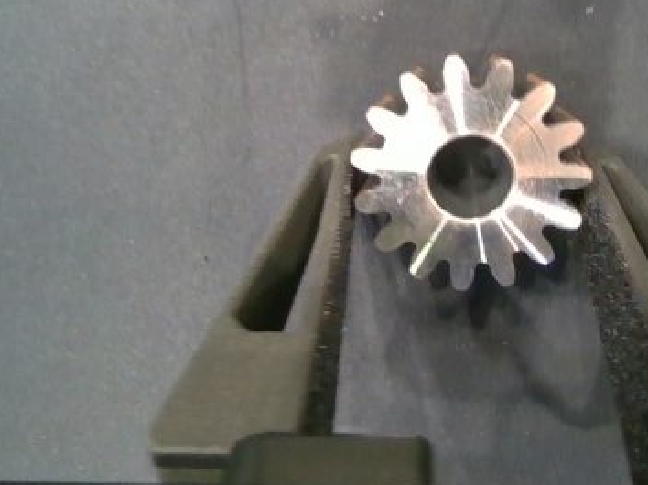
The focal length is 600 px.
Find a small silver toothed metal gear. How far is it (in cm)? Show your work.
Position in the image: (471, 167)
Endpoints: (462, 60), (479, 264)
Apparent size = √((479 − 462)² + (264 − 60)²) = 205 px
Real size ≈ 3.9 cm
Depth = focal length × real size ÷ apparent size = 600 × 3.9 ÷ 205 = 11.4 cm
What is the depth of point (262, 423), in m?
0.065
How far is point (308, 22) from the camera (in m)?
0.125
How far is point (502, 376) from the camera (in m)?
0.140
